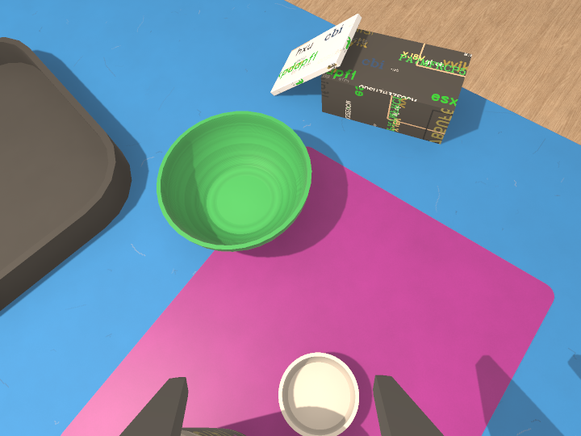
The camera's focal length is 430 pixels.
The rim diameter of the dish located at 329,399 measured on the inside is 4.8 centimeters.
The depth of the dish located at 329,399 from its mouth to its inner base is 1.1 centimeters.
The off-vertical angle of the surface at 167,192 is 15°.
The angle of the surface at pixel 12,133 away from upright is 90°.
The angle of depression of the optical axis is 66°.
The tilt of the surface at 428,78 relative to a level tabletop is 0°.
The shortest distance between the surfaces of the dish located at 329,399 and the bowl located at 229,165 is 8.0 centimeters.
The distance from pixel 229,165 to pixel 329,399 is 20.0 centimeters.
